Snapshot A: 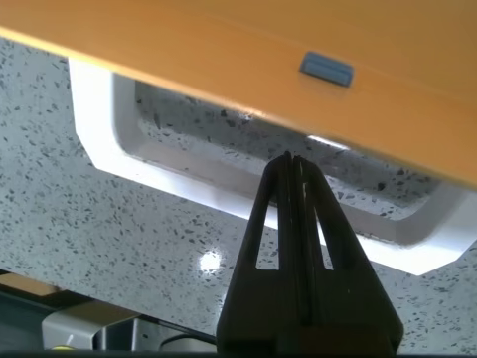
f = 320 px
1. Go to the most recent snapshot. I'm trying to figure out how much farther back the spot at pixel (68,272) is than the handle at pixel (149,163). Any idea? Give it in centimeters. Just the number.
10.0
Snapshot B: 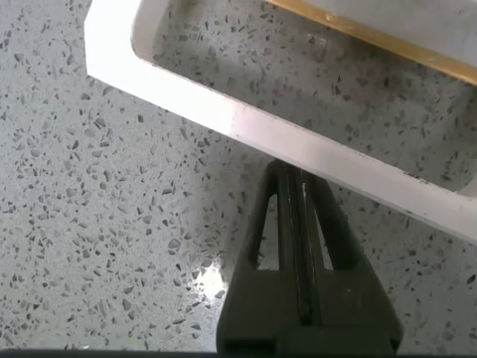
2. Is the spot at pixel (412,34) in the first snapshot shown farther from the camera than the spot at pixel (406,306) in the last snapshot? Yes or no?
no
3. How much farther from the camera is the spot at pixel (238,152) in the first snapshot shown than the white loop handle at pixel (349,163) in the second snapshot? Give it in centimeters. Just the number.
6.0
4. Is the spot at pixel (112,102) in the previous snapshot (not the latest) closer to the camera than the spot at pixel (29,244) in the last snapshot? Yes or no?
yes
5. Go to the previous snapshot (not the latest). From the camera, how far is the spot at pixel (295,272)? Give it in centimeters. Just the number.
7.9
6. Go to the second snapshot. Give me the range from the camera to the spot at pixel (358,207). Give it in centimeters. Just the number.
12.9
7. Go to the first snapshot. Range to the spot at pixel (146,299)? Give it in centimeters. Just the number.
22.9
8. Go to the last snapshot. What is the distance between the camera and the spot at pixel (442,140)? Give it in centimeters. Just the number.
12.3
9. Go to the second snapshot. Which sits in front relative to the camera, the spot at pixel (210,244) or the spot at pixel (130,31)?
spot at pixel (130,31)
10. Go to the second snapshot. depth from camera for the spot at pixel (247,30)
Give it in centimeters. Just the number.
13.8
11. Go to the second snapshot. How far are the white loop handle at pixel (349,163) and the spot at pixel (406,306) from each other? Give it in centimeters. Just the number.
7.7
